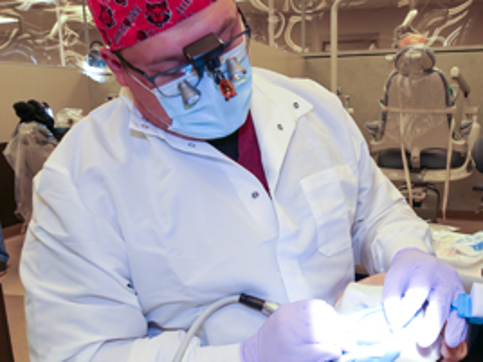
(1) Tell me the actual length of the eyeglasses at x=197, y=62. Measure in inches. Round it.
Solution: 6 in.
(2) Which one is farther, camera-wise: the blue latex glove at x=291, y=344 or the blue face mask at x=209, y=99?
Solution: The blue face mask.
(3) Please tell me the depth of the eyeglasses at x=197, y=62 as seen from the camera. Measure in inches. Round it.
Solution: 33 in.
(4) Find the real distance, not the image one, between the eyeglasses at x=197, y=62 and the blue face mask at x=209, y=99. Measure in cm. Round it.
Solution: 6 cm.
